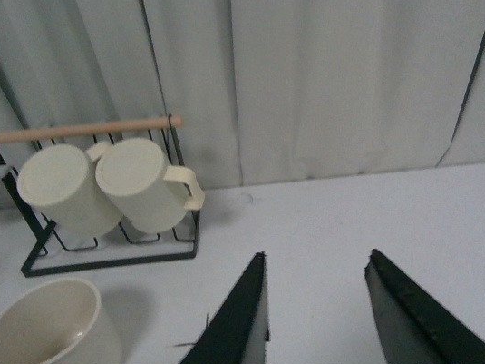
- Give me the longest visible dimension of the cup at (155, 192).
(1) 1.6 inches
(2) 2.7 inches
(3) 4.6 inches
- 3
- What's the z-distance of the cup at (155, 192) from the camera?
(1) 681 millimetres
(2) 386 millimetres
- 2
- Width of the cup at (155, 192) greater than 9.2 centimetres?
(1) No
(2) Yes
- 1
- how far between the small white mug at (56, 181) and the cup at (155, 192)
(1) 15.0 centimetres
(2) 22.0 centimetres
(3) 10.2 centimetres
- 3
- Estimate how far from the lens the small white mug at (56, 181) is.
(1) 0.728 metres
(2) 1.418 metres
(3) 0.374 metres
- 3
